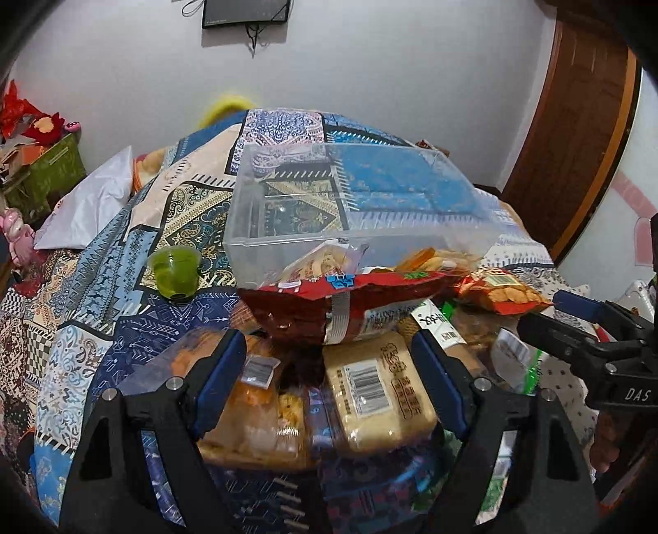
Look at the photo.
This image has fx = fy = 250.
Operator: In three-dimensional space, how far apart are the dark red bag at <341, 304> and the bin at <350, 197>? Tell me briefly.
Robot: 25.0cm or so.
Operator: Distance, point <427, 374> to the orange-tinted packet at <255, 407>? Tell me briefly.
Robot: About 8.8cm.
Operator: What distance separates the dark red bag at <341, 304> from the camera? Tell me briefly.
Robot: The depth is 9.7cm.
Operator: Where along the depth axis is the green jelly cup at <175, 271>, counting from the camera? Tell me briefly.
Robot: Its depth is about 20.3cm.
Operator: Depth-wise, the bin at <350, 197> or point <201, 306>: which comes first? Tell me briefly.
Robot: It looks like point <201, 306> is nearer.
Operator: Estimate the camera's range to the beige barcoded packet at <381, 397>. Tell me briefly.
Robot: It's roughly 12.5cm from the lens.
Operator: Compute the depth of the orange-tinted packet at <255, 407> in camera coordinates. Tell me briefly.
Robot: The depth is 11.4cm.
